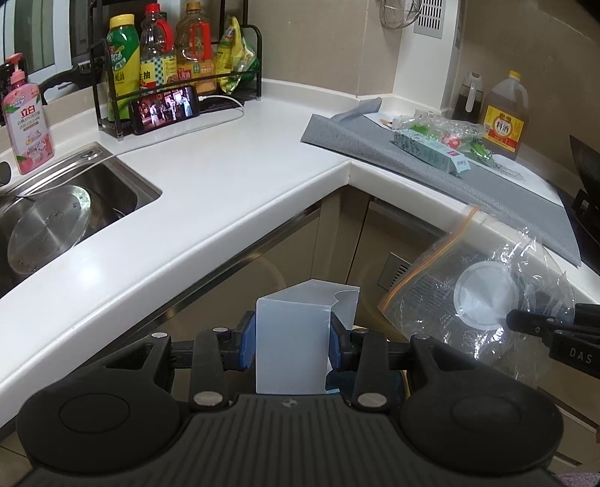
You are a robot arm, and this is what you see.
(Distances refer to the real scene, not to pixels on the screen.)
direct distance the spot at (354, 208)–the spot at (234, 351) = 405 millimeters.
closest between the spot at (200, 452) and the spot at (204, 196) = The spot at (200, 452).
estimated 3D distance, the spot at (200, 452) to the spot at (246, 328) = 74 millimeters.
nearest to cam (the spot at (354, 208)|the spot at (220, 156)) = The spot at (220, 156).
